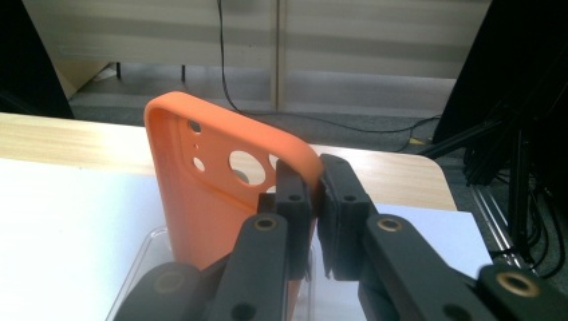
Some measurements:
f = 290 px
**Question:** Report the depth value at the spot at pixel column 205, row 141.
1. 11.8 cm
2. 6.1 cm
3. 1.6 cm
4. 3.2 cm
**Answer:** 1

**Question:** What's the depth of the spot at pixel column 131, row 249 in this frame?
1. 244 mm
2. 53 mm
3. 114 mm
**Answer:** 1

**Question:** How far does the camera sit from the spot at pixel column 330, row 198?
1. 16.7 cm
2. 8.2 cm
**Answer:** 2

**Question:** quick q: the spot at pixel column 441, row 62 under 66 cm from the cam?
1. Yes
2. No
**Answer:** 2

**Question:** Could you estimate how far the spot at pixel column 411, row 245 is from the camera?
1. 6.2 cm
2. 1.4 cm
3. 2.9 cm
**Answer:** 1

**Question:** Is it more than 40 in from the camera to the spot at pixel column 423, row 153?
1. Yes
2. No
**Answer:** 1

